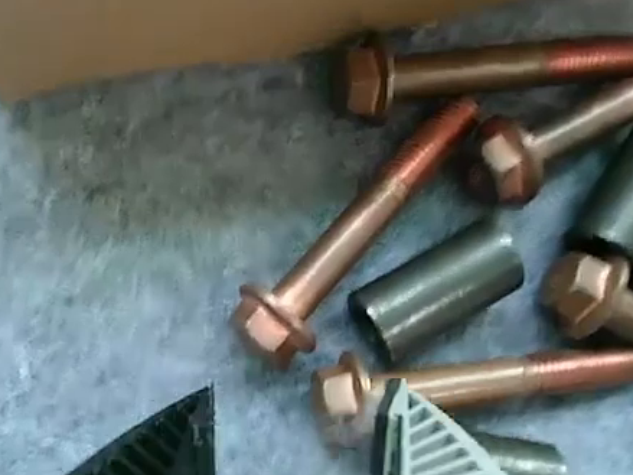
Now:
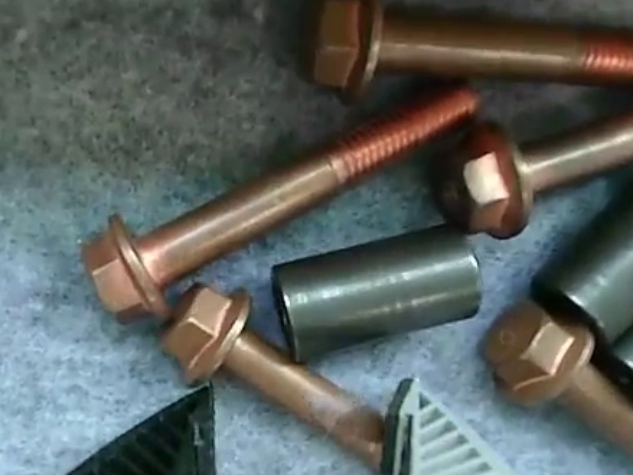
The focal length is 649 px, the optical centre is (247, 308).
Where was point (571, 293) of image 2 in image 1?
[599, 232]
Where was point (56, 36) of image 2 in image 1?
[155, 125]
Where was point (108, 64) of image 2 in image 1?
[195, 136]
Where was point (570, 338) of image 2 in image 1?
[607, 265]
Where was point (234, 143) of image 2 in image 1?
[298, 177]
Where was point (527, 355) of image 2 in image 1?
[575, 287]
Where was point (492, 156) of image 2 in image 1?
[501, 134]
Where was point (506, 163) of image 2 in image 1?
[514, 138]
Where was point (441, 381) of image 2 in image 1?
[510, 340]
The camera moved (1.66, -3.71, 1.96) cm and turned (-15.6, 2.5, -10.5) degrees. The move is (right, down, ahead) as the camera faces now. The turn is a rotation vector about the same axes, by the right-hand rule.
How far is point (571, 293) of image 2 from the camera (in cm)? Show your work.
Match in image 1: (599, 232)
Lens distortion: small
Without the rotation = (599, 232) rotated by (15.6, -2.5, 10.5) degrees = (607, 115)
Disparity in y = 115 - 293 = -178 px
Pixels from centre = 115 - 308 = -193 px
Depth = (focal length * move down - pixels from centre * move ahead) / disparity = (649 * (-3.71) - (-193) * 1.96) / (-178) = (-2407.79 - (-378.28)) / (-178) = -2029.51 / (-178) = 11.4 cm
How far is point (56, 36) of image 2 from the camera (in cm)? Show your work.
Match in image 1: (155, 125)
Lens distortion: small
Without the rotation = (155, 125) rotated by (15.6, -2.5, 10.5) degrees = (169, -108)
Disparity in y = -108 - 36 = -144 px
Pixels from centre = -108 - 308 = -416 px
Depth = (focal length * move down - pixels from centre * move ahead) / disparity = (649 * (-3.71) - (-416) * 1.96) / (-144) = (-2407.79 - (-815.36)) / (-144) = -1592.43 / (-144) = 11.1 cm
